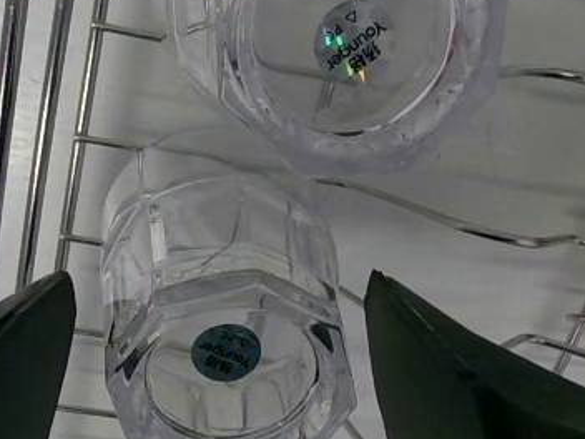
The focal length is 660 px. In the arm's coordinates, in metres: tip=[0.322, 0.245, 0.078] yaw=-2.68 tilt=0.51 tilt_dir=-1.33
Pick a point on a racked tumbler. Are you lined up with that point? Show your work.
Racked tumbler: at (225, 351)
Where the gripper would land: (217, 291)
Gap right in the image ≈ -0.002 m
Gap up in the image ≈ 0.003 m
Image right, in the arm's axes = (cos(yaw), sin(yaw)) = (cos(-2.68), sin(-2.68)) = (-0.895, -0.445)
Image up, in the arm's axes = (-sin(yaw), cos(yaw)) = (0.445, -0.895)
Move = gap right × image right + gap up × image up = -0.002 × (-0.895, -0.445) + 0.003 × (0.445, -0.895) = (0.003, -0.002) m
New position = tip + move = (0.322, 0.245) + (0.003, -0.002) = (0.325, 0.243) m
Length of the move = √(0.003² + (-0.002)²) = 0.004 m
Lined up (within 0.02 m)? 0.004 < 0.02, so yes
